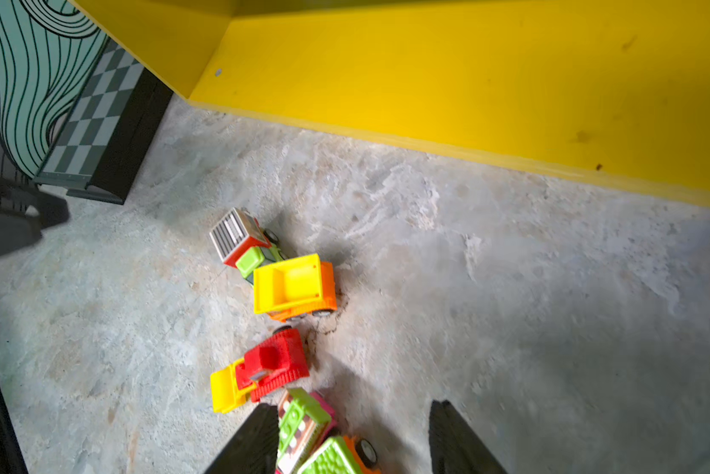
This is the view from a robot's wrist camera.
What gripper opening do I need for the vehicle at 293,290?
[A] 18 millimeters
[B] 33 millimeters
[B] 33 millimeters
So how long's the vehicle at 293,290?
[A] 48 millimeters
[B] 28 millimeters
[A] 48 millimeters
